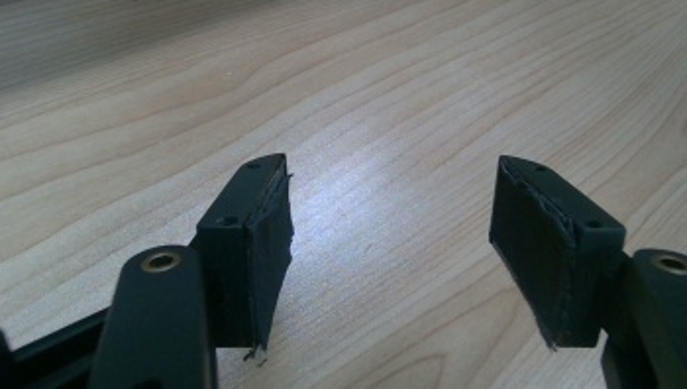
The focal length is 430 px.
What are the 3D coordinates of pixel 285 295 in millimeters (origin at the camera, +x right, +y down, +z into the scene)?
(-18, 32, 134)

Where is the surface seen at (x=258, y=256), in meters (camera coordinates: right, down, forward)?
(-0.016, 0.012, 0.083)

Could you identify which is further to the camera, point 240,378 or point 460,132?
point 460,132

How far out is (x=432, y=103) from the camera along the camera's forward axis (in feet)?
0.597

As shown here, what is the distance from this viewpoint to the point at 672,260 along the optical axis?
69 millimetres

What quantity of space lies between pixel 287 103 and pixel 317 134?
0.70 inches

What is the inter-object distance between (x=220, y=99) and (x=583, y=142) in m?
0.159

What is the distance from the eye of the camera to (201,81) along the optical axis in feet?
0.537

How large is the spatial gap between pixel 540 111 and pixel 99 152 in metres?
0.181

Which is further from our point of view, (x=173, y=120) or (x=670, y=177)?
(x=670, y=177)

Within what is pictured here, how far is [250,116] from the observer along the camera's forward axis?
0.161 meters

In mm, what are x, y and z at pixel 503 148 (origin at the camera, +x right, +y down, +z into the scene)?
(68, -20, 178)

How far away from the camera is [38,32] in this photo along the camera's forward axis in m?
0.160

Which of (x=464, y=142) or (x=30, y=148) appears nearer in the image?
(x=30, y=148)

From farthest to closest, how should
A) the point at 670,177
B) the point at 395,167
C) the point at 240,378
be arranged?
1. the point at 670,177
2. the point at 395,167
3. the point at 240,378

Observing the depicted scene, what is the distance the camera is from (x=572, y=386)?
13.7 centimetres

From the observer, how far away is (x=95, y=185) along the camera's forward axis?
138 mm

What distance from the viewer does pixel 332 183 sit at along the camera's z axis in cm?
15.5

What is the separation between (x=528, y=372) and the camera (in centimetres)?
13.6

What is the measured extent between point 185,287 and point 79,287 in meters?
0.075

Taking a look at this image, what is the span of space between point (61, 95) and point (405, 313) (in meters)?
0.139

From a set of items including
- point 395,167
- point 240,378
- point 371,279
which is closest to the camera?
point 240,378

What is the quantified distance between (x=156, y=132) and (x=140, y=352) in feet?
0.360
